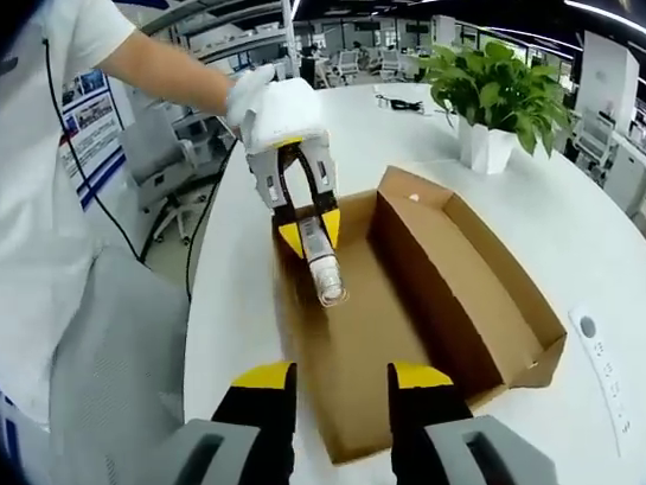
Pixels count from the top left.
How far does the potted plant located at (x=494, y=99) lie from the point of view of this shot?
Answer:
12.6 inches
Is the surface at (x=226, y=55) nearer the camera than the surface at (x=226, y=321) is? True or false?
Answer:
False
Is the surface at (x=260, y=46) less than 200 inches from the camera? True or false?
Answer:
True
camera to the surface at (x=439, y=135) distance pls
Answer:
26.6 inches
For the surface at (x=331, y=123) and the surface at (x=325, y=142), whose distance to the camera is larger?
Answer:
The surface at (x=331, y=123)
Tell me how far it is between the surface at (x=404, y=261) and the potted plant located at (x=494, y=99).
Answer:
14.0 inches
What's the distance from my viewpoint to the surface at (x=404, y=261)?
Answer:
12.4 inches
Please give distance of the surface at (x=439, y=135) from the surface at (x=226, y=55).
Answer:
131.3 inches
